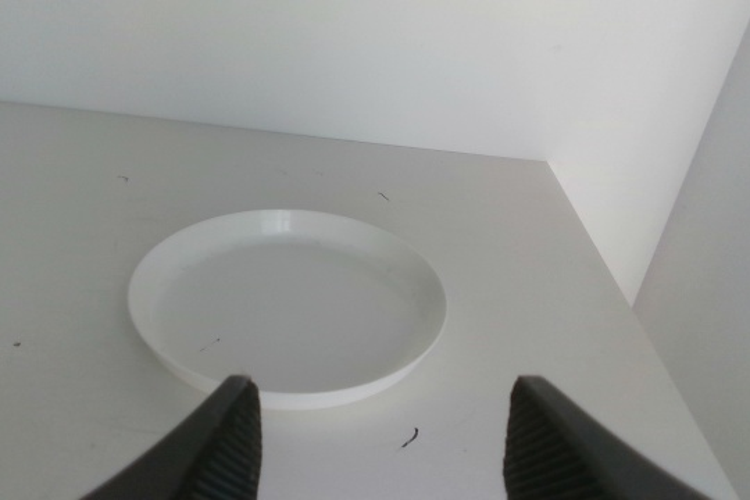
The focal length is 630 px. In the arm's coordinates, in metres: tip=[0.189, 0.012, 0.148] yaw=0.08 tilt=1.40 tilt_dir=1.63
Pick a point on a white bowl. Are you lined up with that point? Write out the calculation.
White bowl: pixel (286, 307)
Going straight down, the gripper lands: below the image
Offset right in the image ≈ -0.035 m
Offset up in the image ≈ 0.228 m
Image right, in the arm's axes = (cos(yaw), sin(yaw)) = (cos(0.08), sin(0.08)) = (0.997, 0.080)
Image up, in the arm's axes = (-sin(yaw), cos(yaw)) = (-0.080, 0.997)
Move = offset right · image right + offset up · image up = -0.035 · (0.997, 0.080) + 0.228 · (-0.080, 0.997) = (-0.053, 0.225) m
Target = tip + move = (0.189, 0.012) + (-0.053, 0.225) = (0.136, 0.237) m
Length of the move = √((-0.053)² + 0.225²) = 0.231 m
Lined up (within 0.02 m)? 0.231 ≥ 0.02, so no
